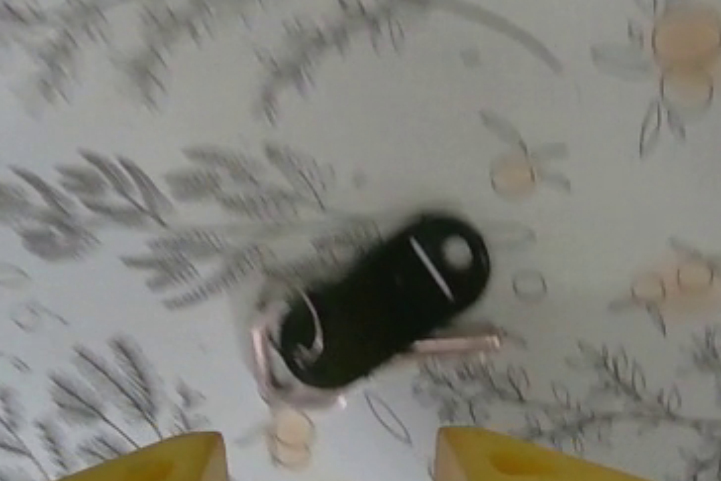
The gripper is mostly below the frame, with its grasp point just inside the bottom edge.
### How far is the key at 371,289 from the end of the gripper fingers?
0.069 m

